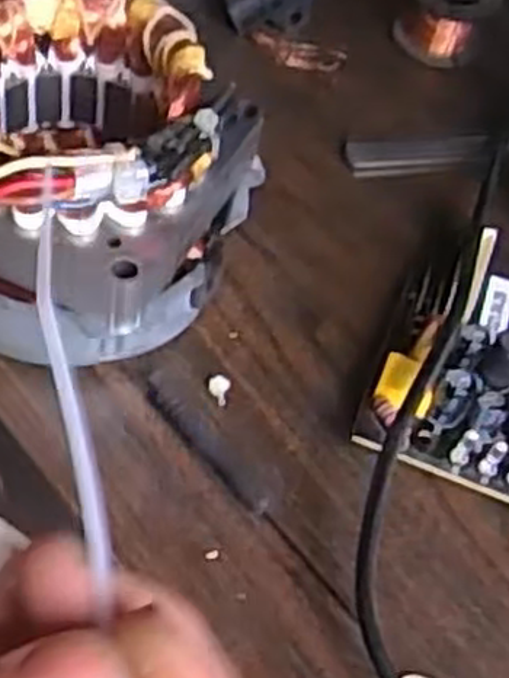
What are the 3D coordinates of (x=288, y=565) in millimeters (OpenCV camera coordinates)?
(8, 51, 225)

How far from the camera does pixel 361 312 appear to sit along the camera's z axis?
0.28 metres

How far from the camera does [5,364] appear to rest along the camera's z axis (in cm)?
24.4

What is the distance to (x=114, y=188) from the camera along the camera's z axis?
20.7cm

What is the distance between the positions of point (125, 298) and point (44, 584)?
89mm

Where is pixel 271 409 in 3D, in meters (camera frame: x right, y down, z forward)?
(0.004, 0.018, 0.251)

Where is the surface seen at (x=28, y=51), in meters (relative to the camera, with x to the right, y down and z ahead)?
(-0.054, -0.068, 0.242)

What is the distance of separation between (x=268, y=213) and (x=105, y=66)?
0.07m

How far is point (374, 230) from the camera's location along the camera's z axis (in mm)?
298

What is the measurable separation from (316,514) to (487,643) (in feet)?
0.15

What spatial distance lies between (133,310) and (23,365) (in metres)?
0.04

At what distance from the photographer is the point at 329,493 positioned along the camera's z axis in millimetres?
239

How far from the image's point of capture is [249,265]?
0.918 ft

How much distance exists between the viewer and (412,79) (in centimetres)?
34.5

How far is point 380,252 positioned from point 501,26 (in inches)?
4.14

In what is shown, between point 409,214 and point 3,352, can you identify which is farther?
point 409,214

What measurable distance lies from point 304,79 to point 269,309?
0.10 meters

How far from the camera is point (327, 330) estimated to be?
0.27m

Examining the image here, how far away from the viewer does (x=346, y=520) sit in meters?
0.23
